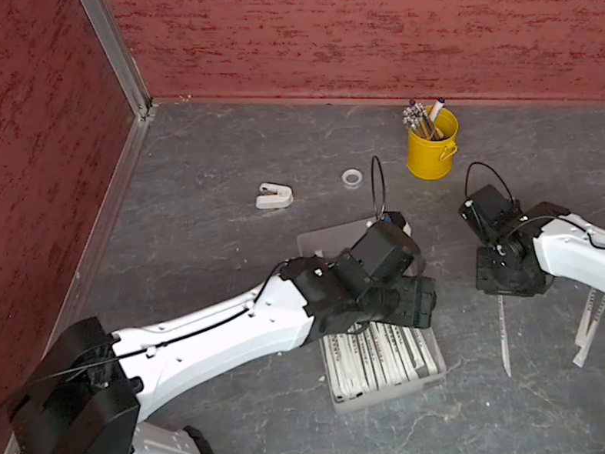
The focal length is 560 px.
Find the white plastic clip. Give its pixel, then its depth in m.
(270, 196), 1.054 m
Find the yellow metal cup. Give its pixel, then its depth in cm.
(428, 158), 106.0 cm
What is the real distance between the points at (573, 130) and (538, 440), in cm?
63.1
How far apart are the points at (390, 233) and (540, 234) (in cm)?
17.5
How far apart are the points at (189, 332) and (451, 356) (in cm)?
51.3
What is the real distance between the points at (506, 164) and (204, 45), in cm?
66.9
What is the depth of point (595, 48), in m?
1.16
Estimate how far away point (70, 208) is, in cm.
100.9
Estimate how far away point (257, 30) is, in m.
1.12
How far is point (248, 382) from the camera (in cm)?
85.6
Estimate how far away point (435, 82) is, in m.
1.24
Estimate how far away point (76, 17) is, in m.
1.02
